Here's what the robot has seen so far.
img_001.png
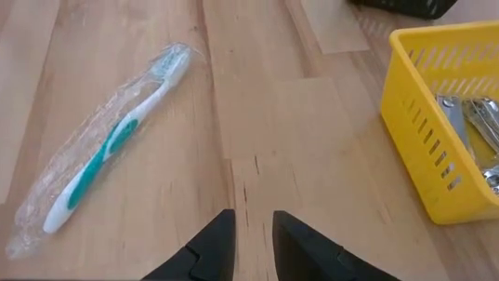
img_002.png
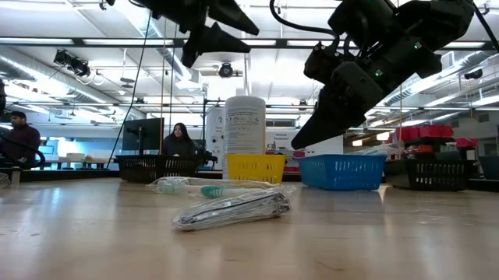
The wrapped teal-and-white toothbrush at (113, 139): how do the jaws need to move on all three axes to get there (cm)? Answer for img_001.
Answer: To get to the wrapped teal-and-white toothbrush at (113, 139): 8.7 centimetres to the left, 0.4 centimetres up and 9.5 centimetres forward.
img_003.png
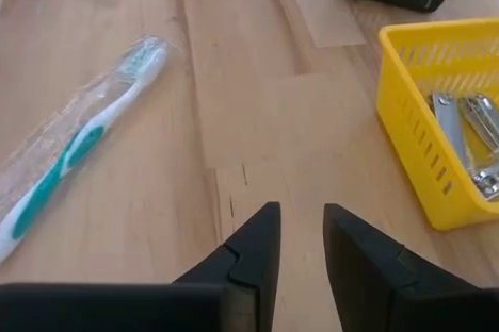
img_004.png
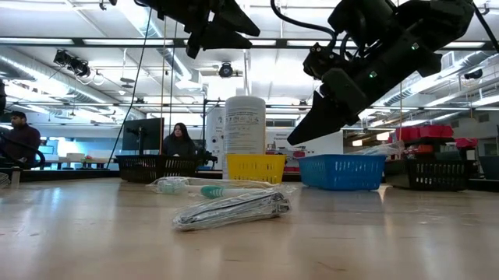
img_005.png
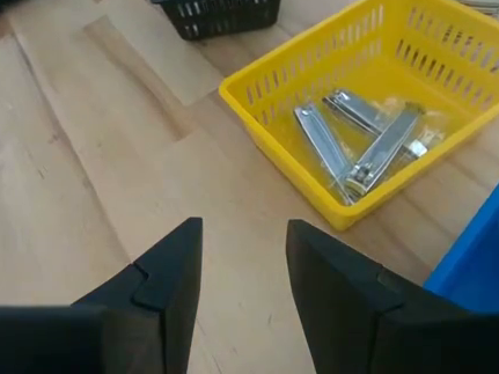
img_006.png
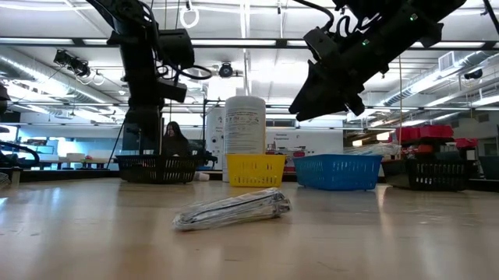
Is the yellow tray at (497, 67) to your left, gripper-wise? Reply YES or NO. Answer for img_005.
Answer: NO.
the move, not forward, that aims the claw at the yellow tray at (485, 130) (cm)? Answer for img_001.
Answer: About 15.6 centimetres to the right and 1.1 centimetres up.
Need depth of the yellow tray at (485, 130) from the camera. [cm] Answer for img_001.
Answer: Its depth is about 19.5 centimetres.
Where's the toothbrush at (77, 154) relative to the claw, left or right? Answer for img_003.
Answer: Left, that's it.
